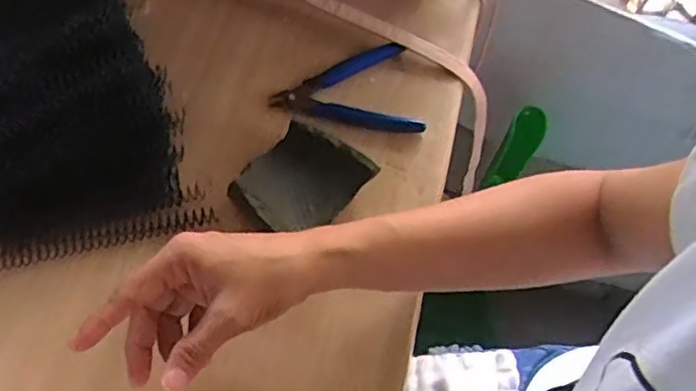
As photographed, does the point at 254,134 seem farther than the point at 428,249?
Yes

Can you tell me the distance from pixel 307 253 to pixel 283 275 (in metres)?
0.019

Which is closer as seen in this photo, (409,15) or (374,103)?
(374,103)

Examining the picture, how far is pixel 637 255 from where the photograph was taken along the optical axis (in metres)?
0.412

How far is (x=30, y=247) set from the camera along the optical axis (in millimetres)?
451

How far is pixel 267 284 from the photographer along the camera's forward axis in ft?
1.178

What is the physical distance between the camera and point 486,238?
1.322 feet

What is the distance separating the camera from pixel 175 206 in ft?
1.534

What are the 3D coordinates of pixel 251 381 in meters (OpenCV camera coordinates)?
(-0.065, 0.124, 0.426)

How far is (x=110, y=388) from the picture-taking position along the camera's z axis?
41.9cm

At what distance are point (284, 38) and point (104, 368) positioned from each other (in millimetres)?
310

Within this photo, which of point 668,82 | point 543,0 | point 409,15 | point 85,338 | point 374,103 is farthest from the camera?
point 668,82

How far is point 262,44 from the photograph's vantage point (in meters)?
0.559

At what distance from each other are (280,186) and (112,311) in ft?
0.501

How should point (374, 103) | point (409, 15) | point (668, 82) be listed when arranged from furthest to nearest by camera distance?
1. point (668, 82)
2. point (409, 15)
3. point (374, 103)

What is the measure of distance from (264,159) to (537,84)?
1.505 ft

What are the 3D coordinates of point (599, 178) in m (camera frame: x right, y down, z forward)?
(0.162, -0.012, 0.421)

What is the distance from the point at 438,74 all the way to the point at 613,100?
366 mm

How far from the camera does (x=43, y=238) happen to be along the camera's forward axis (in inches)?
18.25

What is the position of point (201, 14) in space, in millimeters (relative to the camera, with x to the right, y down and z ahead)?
(-134, -165, 558)

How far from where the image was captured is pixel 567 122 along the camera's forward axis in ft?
2.760

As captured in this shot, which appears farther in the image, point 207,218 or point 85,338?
point 207,218

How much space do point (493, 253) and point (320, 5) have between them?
261mm
